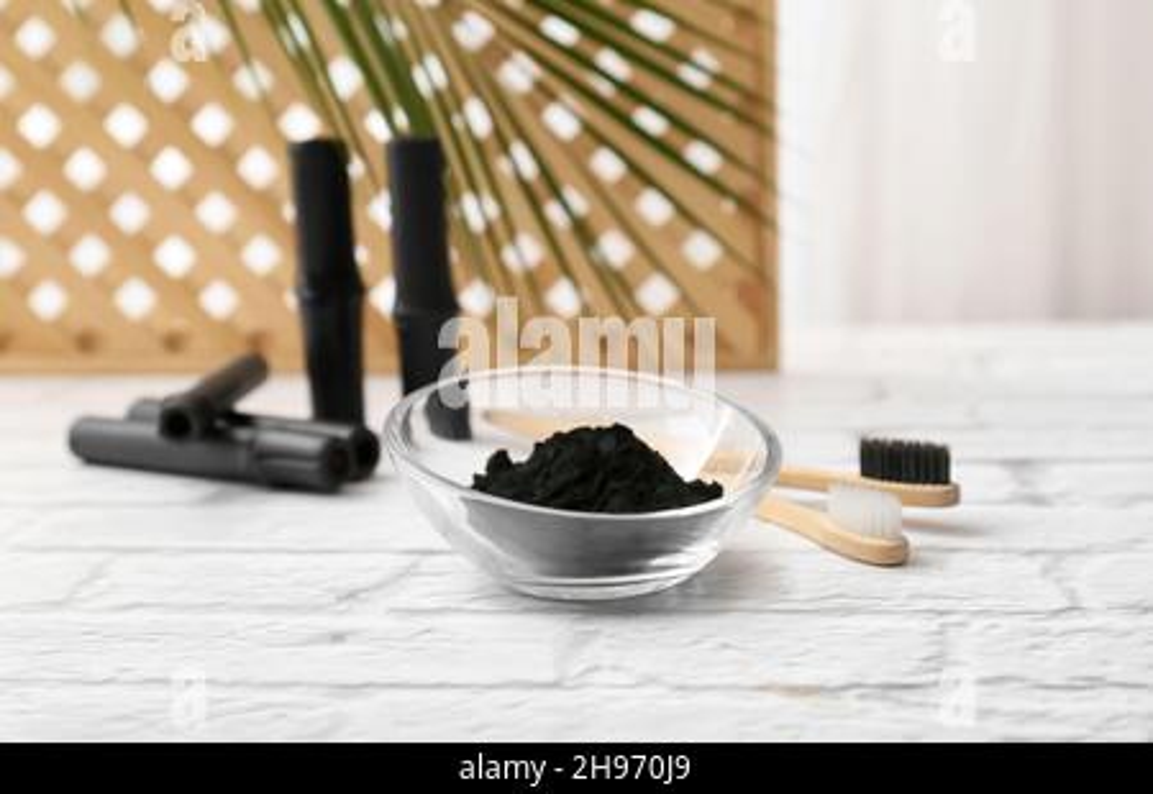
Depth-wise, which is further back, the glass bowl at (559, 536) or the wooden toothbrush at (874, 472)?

the wooden toothbrush

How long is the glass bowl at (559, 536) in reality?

110 millimeters

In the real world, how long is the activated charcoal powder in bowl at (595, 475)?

69 millimeters

